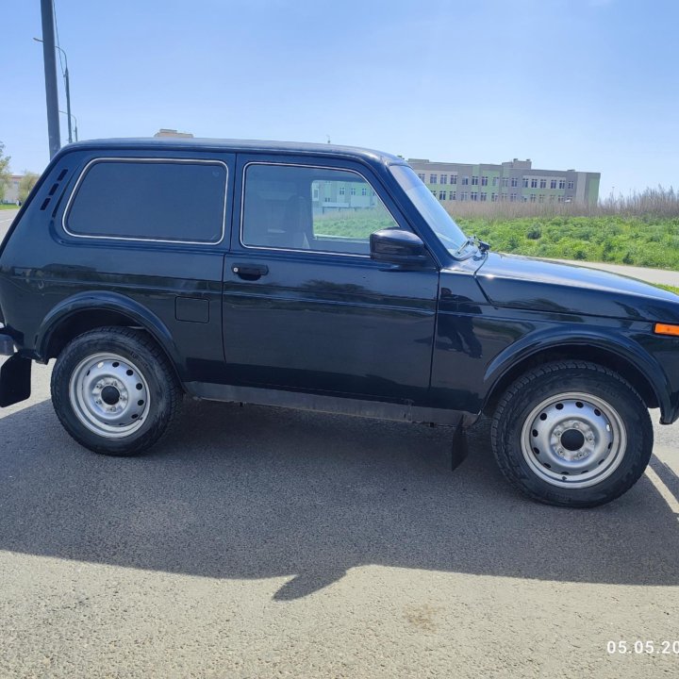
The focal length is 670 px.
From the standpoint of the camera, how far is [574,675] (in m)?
2.50

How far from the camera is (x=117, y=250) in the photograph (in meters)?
4.25

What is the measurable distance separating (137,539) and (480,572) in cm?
171

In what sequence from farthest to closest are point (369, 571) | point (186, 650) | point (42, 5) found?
point (42, 5)
point (369, 571)
point (186, 650)

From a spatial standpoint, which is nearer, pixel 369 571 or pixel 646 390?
pixel 369 571

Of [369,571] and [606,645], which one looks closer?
[606,645]

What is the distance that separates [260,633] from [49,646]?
801 millimetres

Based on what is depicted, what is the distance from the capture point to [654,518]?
3.82 m

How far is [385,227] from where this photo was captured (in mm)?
3996

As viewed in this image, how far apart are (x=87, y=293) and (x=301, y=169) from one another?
1577 millimetres

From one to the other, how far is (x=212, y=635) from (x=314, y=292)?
6.54ft

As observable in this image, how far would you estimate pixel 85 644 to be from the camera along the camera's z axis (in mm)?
2574

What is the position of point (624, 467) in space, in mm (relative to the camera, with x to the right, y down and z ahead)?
(1625, 728, 3812)

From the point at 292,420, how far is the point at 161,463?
1.21 meters

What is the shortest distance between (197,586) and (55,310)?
7.24ft

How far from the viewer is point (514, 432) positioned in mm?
3885

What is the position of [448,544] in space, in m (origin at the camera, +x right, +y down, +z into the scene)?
(0.56, 1.05, 3.44)

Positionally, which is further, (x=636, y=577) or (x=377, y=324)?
(x=377, y=324)

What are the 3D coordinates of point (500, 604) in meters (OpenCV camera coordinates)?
(0.70, 1.16, 2.93)

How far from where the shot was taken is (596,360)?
156 inches

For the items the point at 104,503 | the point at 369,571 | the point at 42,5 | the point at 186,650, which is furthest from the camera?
the point at 42,5

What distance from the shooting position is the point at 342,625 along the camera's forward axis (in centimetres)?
274

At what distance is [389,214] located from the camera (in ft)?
13.1
